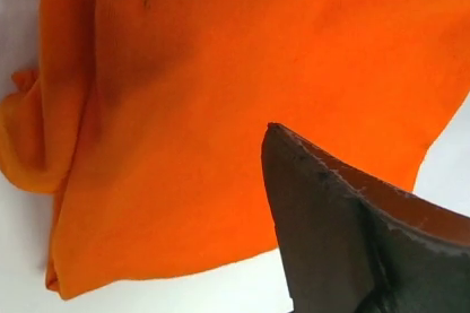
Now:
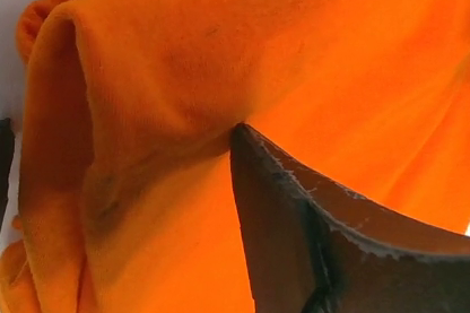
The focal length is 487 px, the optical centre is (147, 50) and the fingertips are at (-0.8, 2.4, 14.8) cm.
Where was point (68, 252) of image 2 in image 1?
[77, 66]
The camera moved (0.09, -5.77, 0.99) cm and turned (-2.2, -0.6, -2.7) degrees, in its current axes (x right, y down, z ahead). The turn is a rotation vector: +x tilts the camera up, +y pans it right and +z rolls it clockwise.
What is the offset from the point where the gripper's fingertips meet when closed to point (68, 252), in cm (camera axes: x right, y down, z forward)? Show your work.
Same point in image 1: (77, 66)
Lens distortion: small
Corrected for the turn = (77, 66) rotated by (2.2, 0.6, 2.7) degrees = (82, 44)
Disparity in y = 44 - 252 = -208 px
Pixels from centre = 44 - 50 = -6 px
Depth = (focal length * move down - pixels from centre * move ahead) / disparity = (487 * (-5.77) - (-6) * 0.99) / (-208) = (-2809.99 - (-5.94)) / (-208) = -2804.05 / (-208) = 13.5 cm
Right of the camera = (x - centre x) * depth / focal length = (68 - 147) * 13.5 / 487 = -2.2 cm
Down from the camera = (y - centre y) * depth / focal length = (252 - 50) * 13.5 / 487 = 5.6 cm
Offset = (right, down, depth) - fingertips = (-2.2, 5.6, 13.5) - (-0.8, 2.4, 14.8) = (-1.4, 3.2, -1.3) cm
Would closing now pinch that exact spot? maybe
